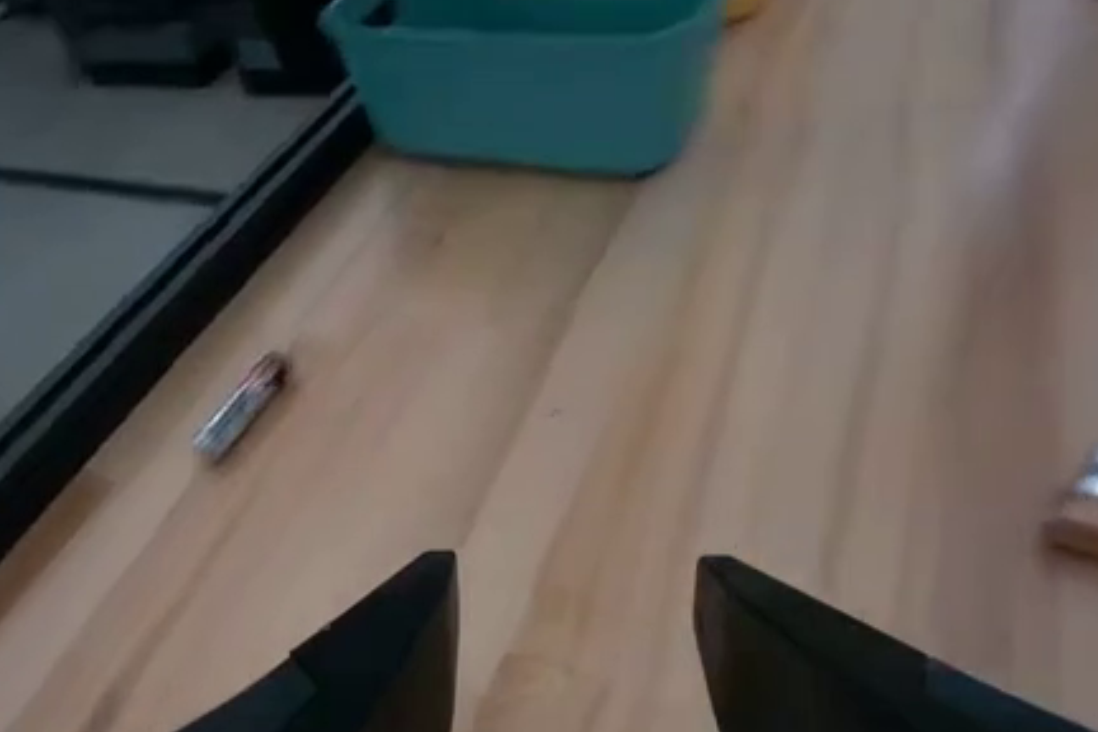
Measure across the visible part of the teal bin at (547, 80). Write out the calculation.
Actual size ≈ 14.1 cm
Opposite edges: (352, 77), (707, 77)
Size in the image = 707 − 352 = 355 px
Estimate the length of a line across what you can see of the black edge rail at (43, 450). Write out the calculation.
Actual size ≈ 2.7 cm
Opposite edges: (8, 414), (70, 477)
Size in the image = √((70 − 8)² + (477 − 414)²) = 88 px
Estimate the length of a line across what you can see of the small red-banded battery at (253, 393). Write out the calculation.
Actual size ≈ 4.3 cm
Opposite edges: (202, 456), (285, 356)
Size in the image = √((285 − 202)² + (456 − 356)²) = 130 px
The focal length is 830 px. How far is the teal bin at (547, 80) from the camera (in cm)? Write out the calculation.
Depth = focal length × actual size ÷ size in the image = 830 × 14.1 ÷ 355 = 33.0 cm
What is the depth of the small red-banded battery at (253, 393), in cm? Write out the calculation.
Depth = focal length × actual size ÷ size in the image = 830 × 4.3 ÷ 130 = 27.5 cm
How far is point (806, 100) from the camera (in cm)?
35.1
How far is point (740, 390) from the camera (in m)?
0.246
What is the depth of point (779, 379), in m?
0.247
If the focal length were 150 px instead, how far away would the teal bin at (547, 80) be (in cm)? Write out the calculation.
Depth = focal length × actual size ÷ size in the image = 150 × 14.1 ÷ 355 = 6.0 cm
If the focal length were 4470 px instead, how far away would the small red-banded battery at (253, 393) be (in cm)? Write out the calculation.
Depth = focal length × actual size ÷ size in the image = 4470 × 4.3 ÷ 130 = 147.9 cm
